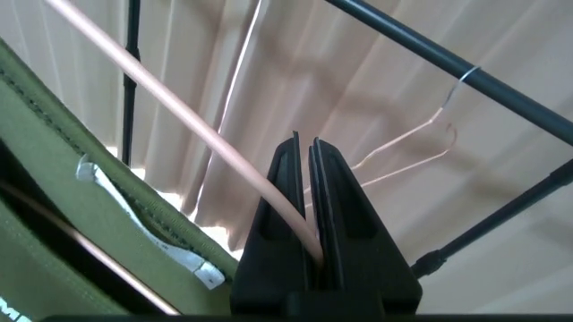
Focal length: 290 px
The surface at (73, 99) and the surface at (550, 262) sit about 156.4 centimetres from each other.
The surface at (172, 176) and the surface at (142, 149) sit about 15.1 centimetres from each other.
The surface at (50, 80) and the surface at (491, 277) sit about 159.4 centimetres from each other.
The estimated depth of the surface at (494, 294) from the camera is 82.7 centimetres.
